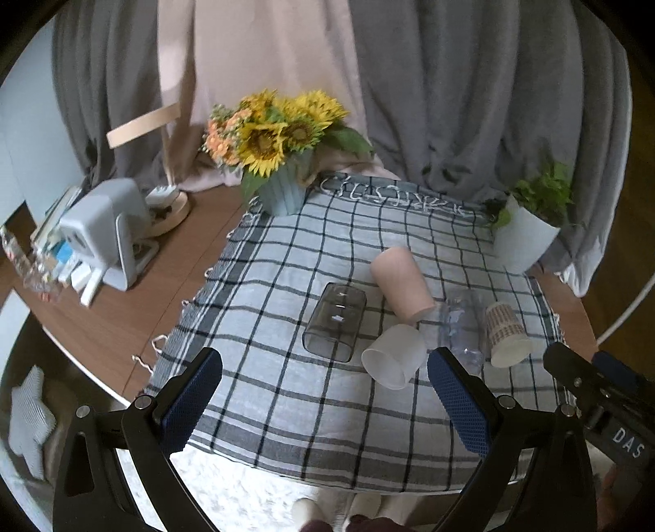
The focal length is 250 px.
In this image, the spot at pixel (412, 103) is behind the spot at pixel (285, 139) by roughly 6 centimetres.
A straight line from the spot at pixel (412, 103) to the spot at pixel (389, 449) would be 58 centimetres long.
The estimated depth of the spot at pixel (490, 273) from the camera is 44 centimetres.
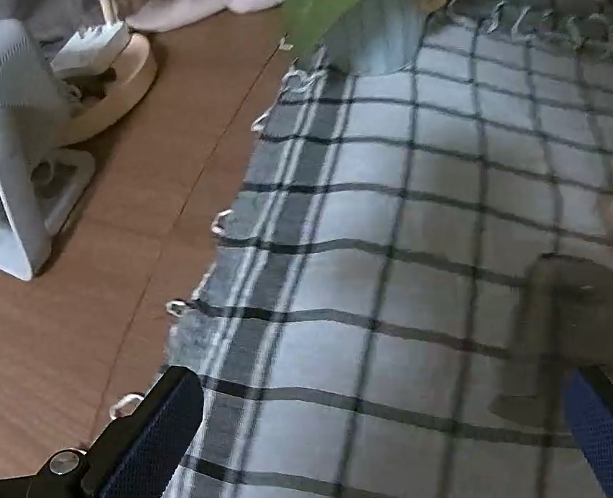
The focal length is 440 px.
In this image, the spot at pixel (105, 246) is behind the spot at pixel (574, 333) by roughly 10 centimetres.
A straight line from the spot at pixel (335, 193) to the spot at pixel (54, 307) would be 25 centimetres long.
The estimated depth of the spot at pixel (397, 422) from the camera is 24 centimetres.
